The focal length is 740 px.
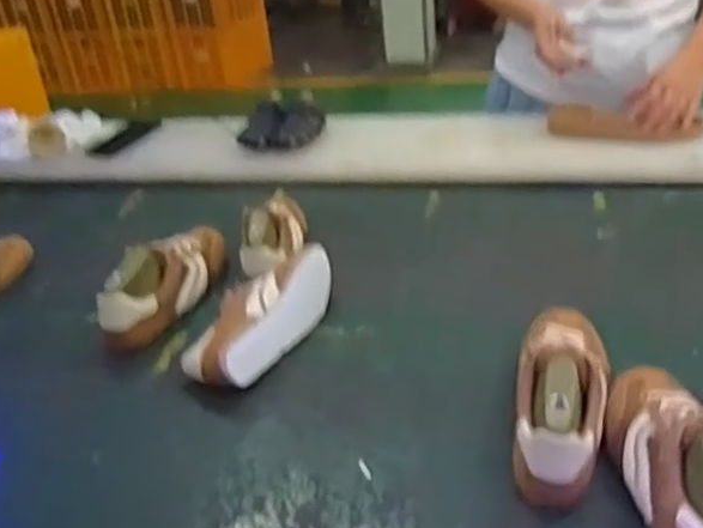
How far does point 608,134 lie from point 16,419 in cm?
100.4

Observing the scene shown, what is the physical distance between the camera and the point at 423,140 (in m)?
1.386

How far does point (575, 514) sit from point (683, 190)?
722 mm

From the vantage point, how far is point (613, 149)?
1.244 m

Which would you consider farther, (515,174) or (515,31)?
(515,31)

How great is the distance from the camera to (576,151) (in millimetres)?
1272

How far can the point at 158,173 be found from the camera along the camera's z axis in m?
1.393

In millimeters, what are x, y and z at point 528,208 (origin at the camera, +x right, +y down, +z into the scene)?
(281, -87, 1174)

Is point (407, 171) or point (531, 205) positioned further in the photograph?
point (407, 171)

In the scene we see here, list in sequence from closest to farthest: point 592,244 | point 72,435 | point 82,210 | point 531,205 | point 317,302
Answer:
1. point 72,435
2. point 317,302
3. point 592,244
4. point 531,205
5. point 82,210

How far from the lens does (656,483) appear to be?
0.621 metres

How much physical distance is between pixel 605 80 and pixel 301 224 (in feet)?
2.073

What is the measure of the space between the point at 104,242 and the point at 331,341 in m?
0.475

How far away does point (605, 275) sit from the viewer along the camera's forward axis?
965mm

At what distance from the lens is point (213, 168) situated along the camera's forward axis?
135.3cm

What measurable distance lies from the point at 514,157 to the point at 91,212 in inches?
29.57

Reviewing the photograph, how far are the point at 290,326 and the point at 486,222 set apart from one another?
0.399m

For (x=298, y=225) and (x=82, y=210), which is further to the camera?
(x=82, y=210)

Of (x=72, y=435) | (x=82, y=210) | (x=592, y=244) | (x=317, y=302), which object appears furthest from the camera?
(x=82, y=210)

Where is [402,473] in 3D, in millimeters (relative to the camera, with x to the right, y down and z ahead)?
(49, 199, 703)

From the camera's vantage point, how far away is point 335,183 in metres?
1.370

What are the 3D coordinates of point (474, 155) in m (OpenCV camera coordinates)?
(0.224, -0.198, 1.343)

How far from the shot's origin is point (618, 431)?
0.703m
